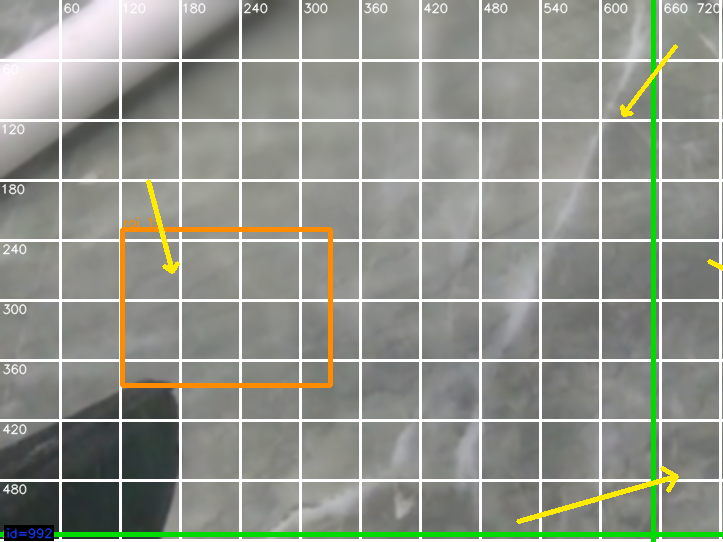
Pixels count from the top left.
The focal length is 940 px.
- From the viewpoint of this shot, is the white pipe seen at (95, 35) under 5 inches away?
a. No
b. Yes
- a
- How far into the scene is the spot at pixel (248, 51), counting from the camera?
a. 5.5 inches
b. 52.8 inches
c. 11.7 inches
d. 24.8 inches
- c
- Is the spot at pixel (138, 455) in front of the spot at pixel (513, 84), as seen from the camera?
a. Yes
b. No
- a
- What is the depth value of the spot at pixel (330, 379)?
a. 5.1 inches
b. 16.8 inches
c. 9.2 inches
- c
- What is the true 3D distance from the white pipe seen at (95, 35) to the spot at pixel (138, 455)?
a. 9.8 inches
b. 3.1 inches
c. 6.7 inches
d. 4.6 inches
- c
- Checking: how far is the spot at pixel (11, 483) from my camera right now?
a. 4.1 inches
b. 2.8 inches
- a
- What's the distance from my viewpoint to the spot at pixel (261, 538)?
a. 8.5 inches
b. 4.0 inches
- a
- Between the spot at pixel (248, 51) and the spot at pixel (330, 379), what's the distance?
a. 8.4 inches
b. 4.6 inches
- b
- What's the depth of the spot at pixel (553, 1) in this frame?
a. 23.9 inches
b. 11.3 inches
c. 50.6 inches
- b
